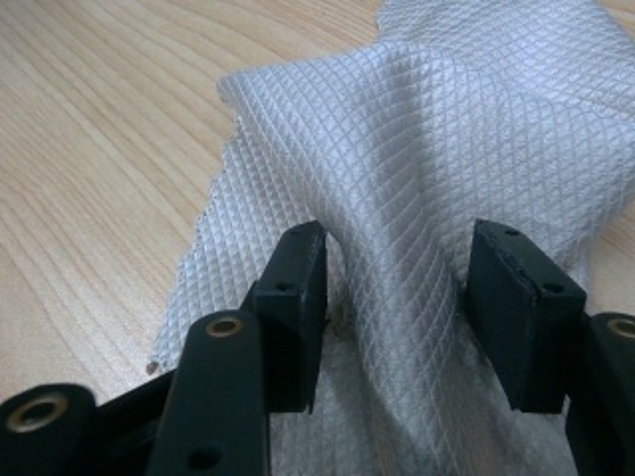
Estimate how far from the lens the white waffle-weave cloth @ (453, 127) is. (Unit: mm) Roughly 102 mm from the viewpoint.
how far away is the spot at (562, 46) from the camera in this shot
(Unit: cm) The spot at (562, 46) sits about 10.3 cm away.
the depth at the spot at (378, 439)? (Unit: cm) Roughly 8.2 cm from the viewpoint.
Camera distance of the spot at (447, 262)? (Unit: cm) 9.7 cm, roughly.
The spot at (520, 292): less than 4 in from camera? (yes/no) Yes.
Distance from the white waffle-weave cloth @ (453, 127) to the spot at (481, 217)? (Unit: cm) 2.3 cm or so.
